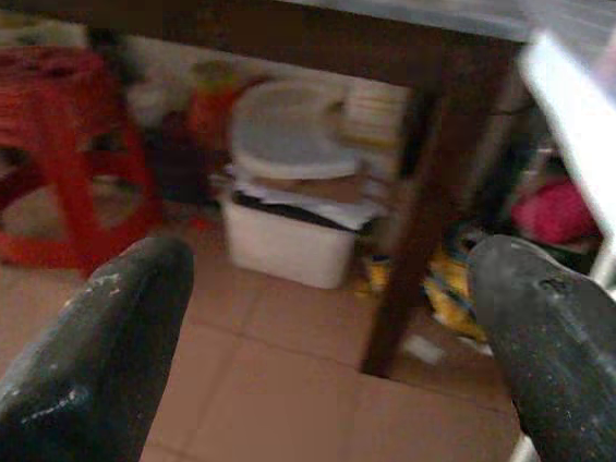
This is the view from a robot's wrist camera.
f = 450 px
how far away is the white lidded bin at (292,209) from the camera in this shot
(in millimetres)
945mm.
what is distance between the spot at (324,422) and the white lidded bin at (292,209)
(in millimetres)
424mm.
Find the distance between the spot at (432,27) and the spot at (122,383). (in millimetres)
521mm.
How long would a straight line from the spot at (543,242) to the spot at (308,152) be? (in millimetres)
535mm.
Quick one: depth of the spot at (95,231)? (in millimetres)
936mm.
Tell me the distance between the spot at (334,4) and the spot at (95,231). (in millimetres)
699mm.
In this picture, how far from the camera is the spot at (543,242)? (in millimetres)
913mm.
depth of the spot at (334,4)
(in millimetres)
490mm.
